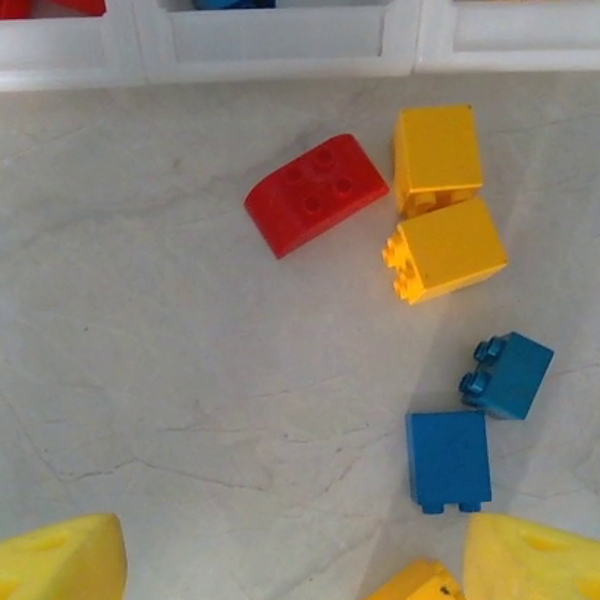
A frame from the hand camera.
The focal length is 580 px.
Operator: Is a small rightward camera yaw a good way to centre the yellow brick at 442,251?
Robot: Yes
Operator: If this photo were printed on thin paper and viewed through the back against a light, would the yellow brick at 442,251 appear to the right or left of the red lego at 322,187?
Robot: Left
